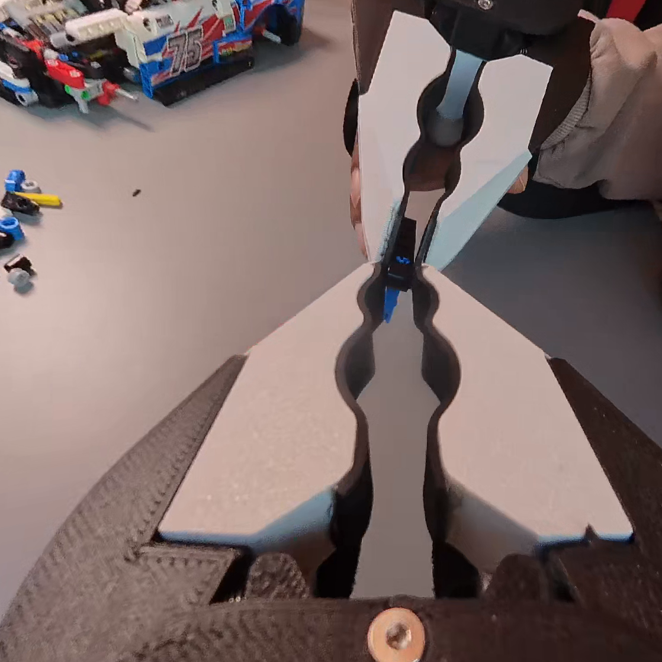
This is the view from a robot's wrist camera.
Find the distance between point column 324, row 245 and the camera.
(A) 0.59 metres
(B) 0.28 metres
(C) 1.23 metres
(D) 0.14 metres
B
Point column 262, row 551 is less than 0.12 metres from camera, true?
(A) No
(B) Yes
B
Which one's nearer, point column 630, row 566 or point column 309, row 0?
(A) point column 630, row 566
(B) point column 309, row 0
A
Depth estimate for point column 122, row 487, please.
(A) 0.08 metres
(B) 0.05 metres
A
